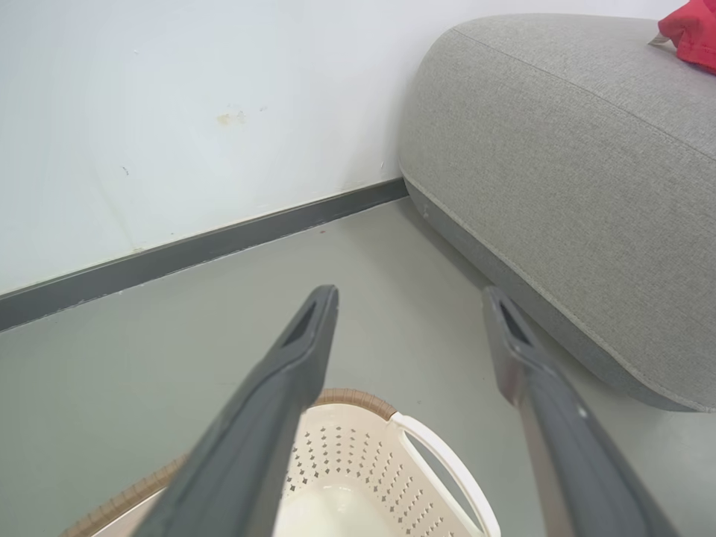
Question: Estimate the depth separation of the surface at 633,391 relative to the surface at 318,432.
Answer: 5.4 centimetres

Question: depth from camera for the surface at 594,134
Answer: 32.5 centimetres

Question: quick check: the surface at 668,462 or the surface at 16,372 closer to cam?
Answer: The surface at 668,462

